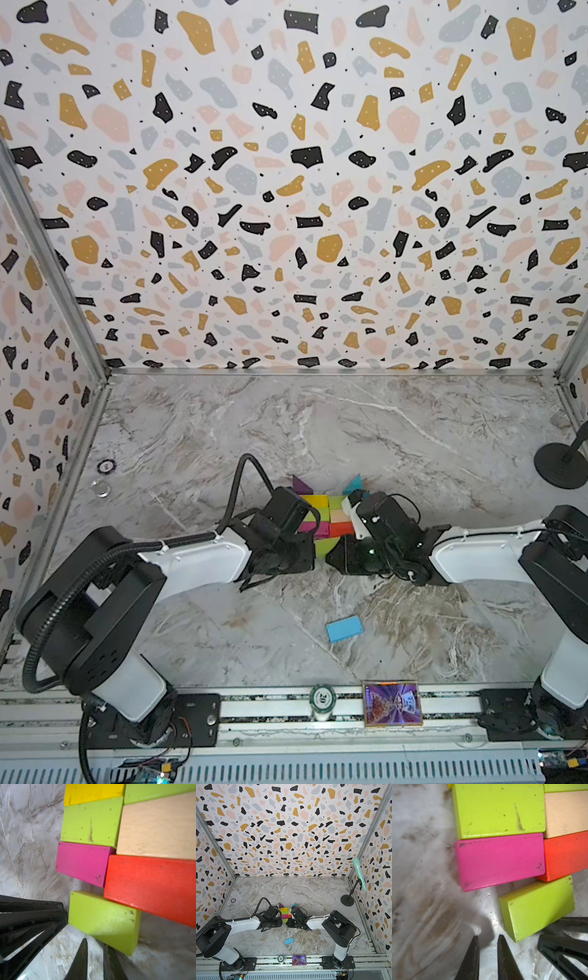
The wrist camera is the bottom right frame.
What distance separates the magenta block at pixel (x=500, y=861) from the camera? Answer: 8.1 centimeters
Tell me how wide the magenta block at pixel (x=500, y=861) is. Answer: 2.8 centimeters
